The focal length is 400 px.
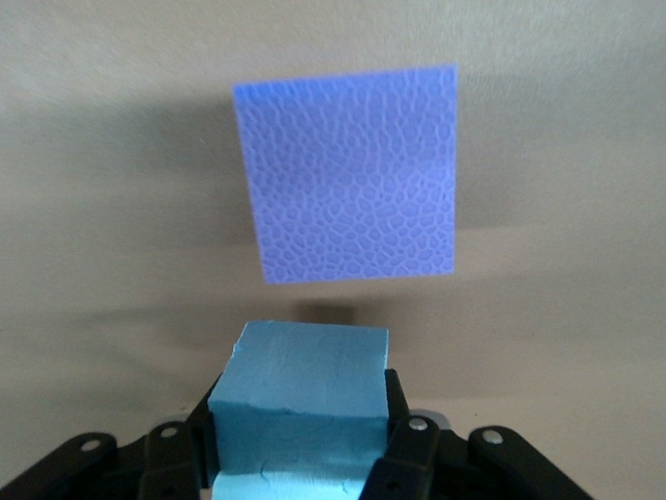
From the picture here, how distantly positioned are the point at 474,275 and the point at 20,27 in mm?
207

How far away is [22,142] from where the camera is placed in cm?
16.7

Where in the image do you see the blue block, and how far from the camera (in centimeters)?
(299, 400), 13.0 centimeters

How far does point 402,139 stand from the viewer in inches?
4.46

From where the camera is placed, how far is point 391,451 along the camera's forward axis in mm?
100

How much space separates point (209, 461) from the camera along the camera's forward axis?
0.398 ft

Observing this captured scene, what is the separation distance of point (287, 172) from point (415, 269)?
0.161ft

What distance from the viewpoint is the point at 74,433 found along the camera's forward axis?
0.23 metres

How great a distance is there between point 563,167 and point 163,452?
172 millimetres

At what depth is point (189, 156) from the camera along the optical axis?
0.17 m

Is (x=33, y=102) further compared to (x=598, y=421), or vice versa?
(x=598, y=421)

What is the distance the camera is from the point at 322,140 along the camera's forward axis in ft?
0.38

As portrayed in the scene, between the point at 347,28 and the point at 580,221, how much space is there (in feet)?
0.40

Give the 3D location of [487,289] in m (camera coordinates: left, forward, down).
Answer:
(-0.069, 0.183, 0.017)

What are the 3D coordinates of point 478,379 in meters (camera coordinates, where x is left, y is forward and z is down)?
(-0.071, 0.201, 0.064)

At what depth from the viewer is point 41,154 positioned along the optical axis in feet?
0.55

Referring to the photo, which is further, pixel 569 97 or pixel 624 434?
pixel 624 434

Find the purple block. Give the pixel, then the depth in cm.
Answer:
(348, 177), 11.7 cm
